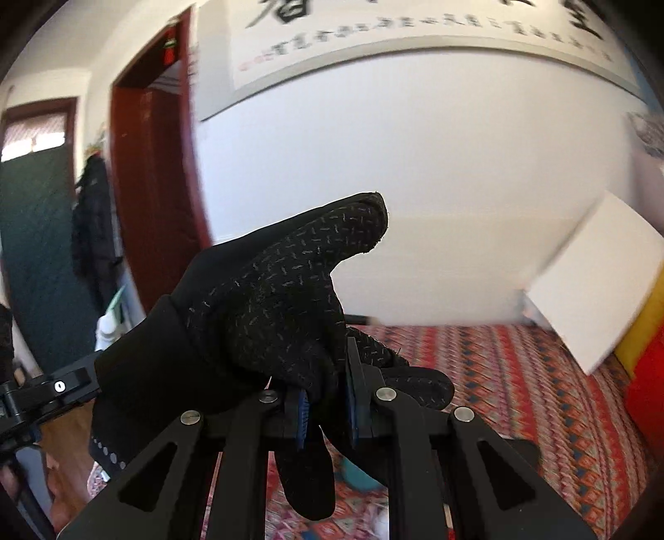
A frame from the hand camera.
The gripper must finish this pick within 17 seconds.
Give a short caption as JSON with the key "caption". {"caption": "A gripper holding black fabric in a bedroom"}
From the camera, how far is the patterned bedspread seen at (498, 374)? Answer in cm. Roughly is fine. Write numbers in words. Forty-seven centimetres
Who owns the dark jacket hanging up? The photo can't show who owns the jacket.
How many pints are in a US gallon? 8 pints
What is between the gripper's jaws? Black gloves
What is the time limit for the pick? The pick must be finished within 17 seconds.
